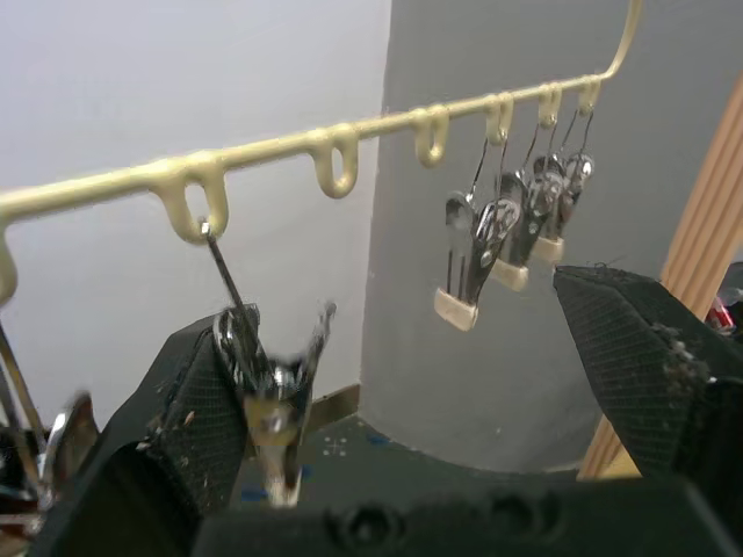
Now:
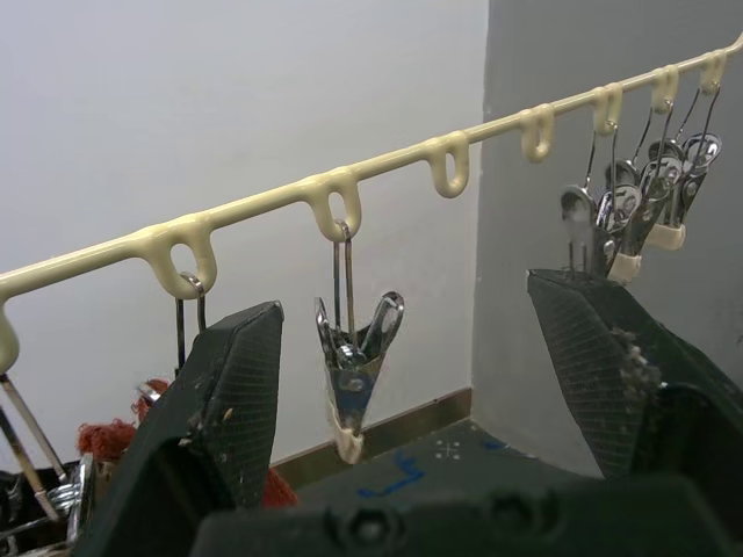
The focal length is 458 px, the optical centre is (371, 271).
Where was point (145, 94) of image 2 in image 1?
out of view
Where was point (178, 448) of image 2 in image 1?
on the gripper
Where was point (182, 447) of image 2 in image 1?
on the gripper
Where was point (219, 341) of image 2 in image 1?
on the gripper
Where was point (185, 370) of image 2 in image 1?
on the gripper
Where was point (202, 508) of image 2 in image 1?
on the gripper
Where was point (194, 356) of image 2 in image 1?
on the gripper
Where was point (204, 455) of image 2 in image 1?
on the gripper
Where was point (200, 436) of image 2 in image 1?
on the gripper
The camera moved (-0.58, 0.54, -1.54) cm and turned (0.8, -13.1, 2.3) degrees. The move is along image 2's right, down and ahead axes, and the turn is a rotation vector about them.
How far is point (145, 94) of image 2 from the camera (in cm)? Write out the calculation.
Same point in image 1: out of view, so can't triangulate
Depth by eye ≈ 65.7 cm
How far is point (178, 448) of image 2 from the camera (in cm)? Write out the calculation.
Same point in image 1: it moves with the camera, so can't triangulate
Depth by eye ≈ 6.2 cm
